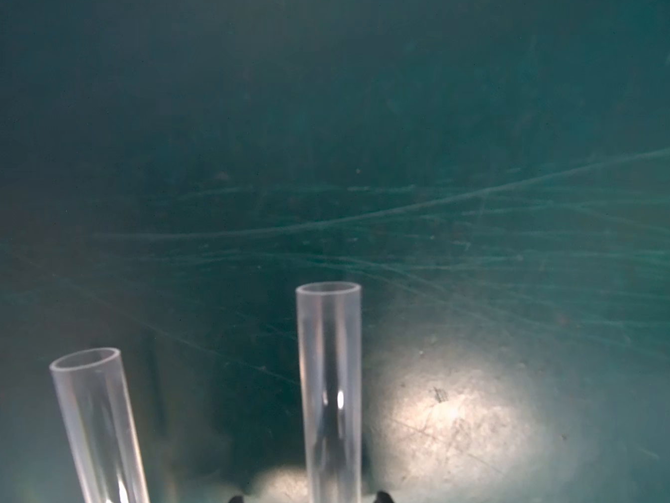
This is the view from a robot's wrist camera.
The sideways and vertical offset from the gripper's axis to the test tube at <326, 301> is 0.004 m right and 0.048 m up.
The axial distance from the jaws to the test tube at <326, 301> is 0.015 m.
